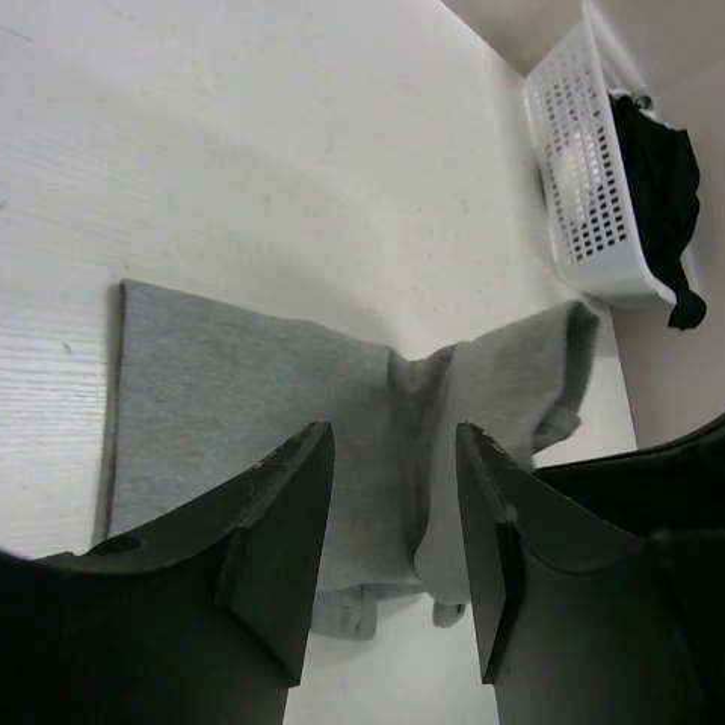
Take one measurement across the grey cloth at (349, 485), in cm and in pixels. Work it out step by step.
True size ≈ 18.0 cm
Edges: (342, 636), (357, 340)
Size in pixels = sqrt((357 - 342)^2 + (636 - 340)^2) = 296 px
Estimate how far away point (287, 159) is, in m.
0.384
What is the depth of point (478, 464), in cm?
10.9
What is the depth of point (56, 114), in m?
0.272
